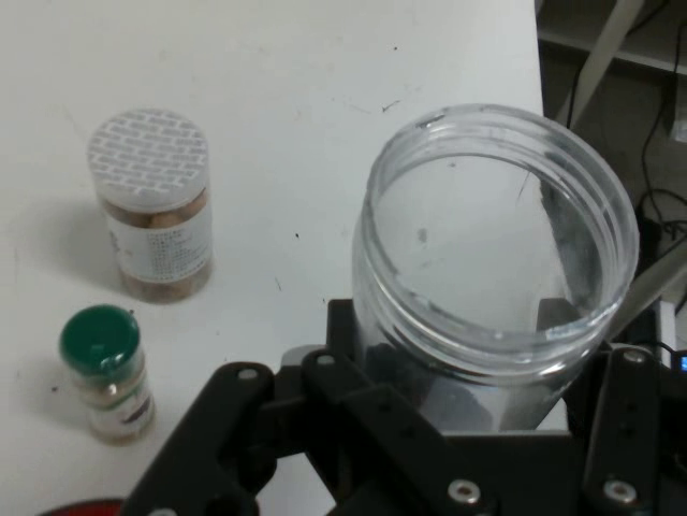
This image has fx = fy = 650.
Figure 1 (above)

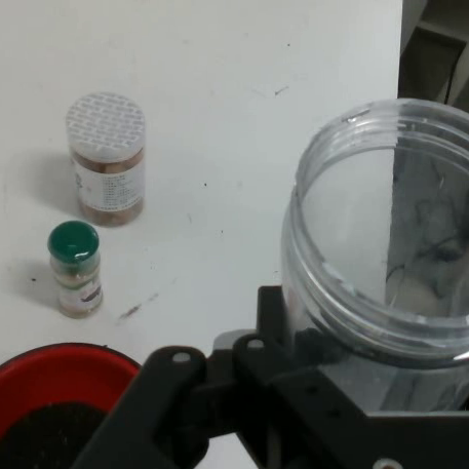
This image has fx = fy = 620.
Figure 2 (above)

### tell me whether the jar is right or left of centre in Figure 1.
Left

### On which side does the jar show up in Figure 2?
Left

